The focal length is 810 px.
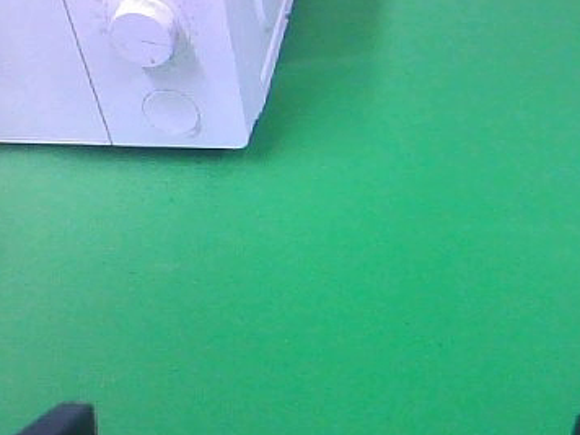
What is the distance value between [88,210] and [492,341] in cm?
26.6

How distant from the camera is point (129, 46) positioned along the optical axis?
1.536 feet

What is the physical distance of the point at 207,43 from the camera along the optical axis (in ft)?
1.568

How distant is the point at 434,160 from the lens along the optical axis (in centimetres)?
53.4

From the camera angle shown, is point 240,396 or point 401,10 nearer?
point 240,396

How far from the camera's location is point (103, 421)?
418 mm

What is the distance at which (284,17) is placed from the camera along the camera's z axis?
625 millimetres

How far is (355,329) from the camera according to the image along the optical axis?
17.42 inches

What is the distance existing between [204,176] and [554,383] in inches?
10.21

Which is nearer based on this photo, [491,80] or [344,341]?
[344,341]

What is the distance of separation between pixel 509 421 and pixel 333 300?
11.8cm

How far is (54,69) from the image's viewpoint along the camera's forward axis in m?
0.508

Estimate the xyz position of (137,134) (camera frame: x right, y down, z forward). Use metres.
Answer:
(-0.097, -0.053, 0.534)

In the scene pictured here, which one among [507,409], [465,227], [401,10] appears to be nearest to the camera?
[507,409]

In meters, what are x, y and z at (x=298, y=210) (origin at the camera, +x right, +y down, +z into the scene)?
(0.006, -0.004, 0.511)

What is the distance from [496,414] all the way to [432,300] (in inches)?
3.08

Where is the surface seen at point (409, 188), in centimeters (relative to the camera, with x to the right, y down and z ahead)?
(7.6, -1.9, 51.7)

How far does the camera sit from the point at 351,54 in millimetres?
625

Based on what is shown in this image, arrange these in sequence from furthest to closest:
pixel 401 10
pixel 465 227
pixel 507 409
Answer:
pixel 401 10 → pixel 465 227 → pixel 507 409

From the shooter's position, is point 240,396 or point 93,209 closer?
point 240,396

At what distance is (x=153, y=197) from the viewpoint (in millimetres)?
531

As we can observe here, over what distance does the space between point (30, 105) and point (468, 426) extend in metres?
0.335

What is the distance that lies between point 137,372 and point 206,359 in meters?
0.036
